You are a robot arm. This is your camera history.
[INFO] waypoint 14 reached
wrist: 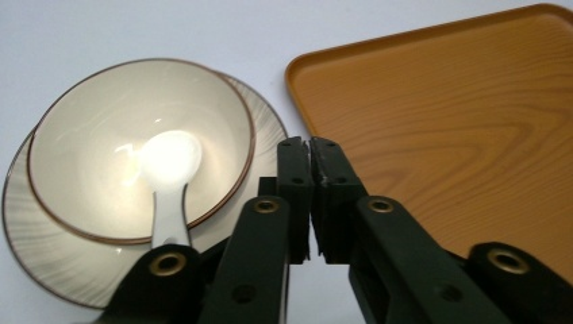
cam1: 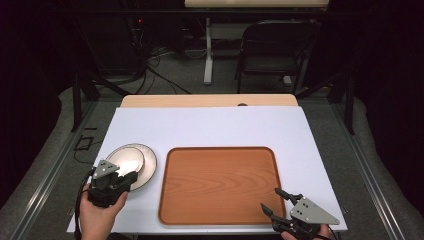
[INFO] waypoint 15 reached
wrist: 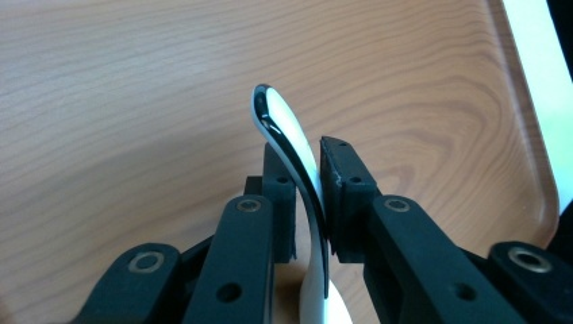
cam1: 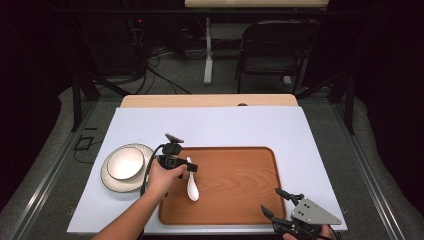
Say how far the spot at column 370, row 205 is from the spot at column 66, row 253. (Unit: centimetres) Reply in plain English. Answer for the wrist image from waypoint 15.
About 9.6 centimetres, straight-line.
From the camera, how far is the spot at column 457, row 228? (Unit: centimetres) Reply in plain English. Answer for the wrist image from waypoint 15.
It's roughly 20.6 centimetres from the lens.
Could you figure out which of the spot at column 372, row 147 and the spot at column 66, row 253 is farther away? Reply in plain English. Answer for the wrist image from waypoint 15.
The spot at column 372, row 147, by depth.
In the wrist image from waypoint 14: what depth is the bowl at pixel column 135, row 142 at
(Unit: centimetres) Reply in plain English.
Somewhere near 18.6 centimetres.
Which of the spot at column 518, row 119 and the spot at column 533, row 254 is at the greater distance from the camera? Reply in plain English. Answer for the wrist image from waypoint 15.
Probably the spot at column 518, row 119.
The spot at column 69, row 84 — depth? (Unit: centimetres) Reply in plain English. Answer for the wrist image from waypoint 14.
25.5 centimetres or so.
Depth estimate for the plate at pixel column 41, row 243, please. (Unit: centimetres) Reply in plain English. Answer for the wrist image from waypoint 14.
Depth: 17.0 centimetres.
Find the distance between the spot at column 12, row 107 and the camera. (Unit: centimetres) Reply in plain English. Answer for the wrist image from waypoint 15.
9.1 centimetres.
